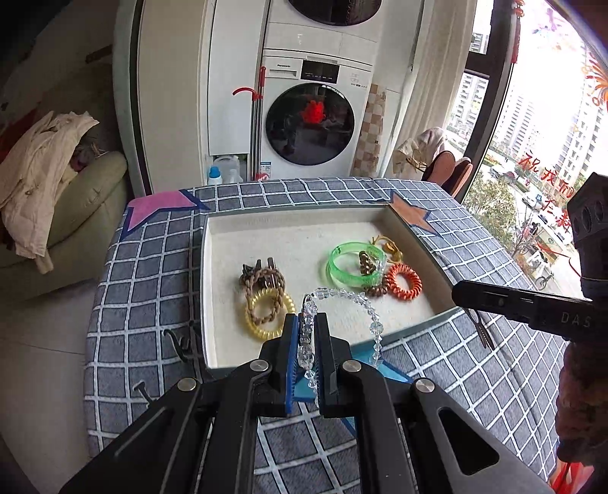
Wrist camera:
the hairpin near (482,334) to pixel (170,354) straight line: 25.2 centimeters.
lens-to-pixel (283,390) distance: 6.8 centimeters.
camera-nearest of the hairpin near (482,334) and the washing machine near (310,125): The hairpin.
